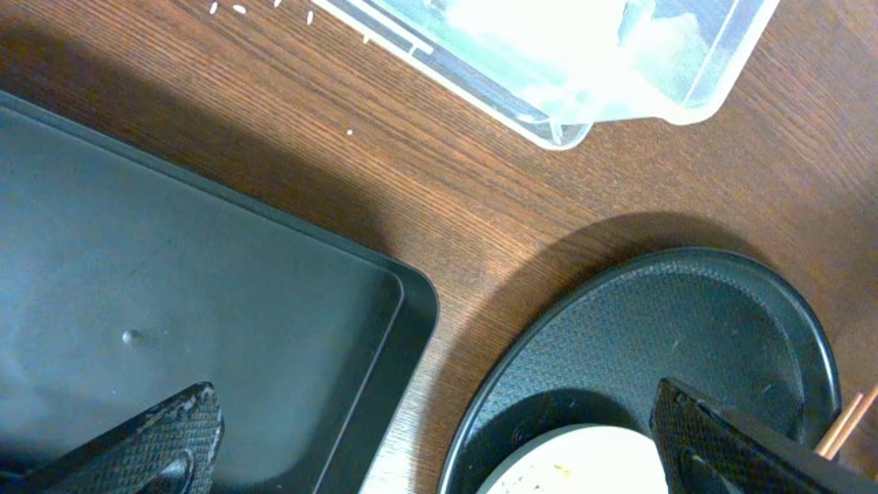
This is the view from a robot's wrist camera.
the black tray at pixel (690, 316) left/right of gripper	Right
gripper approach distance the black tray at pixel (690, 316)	208mm
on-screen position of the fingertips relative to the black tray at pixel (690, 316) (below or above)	Below
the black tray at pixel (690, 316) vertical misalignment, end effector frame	Down by 122mm
